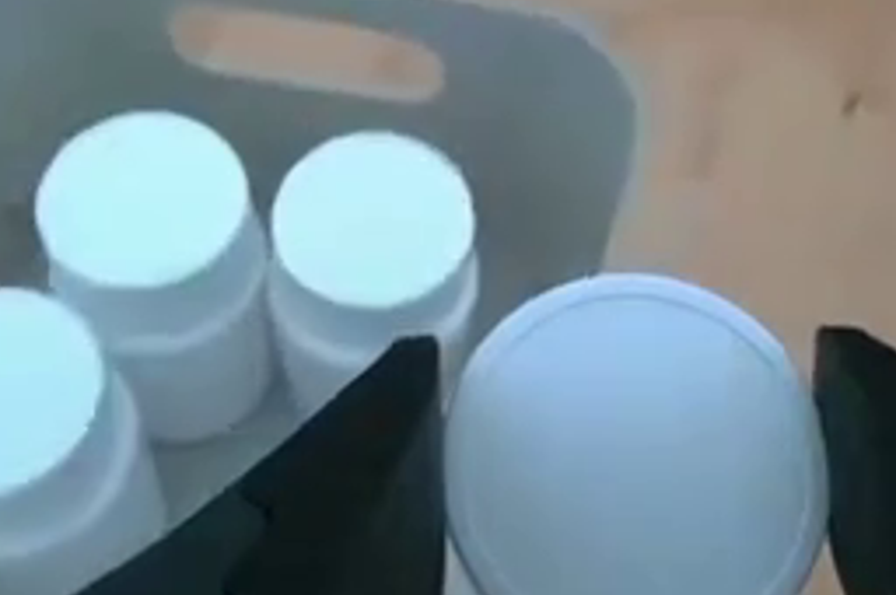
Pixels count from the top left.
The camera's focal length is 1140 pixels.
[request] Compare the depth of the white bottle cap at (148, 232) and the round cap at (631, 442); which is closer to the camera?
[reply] round cap
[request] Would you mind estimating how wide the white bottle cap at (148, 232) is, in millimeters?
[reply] 35
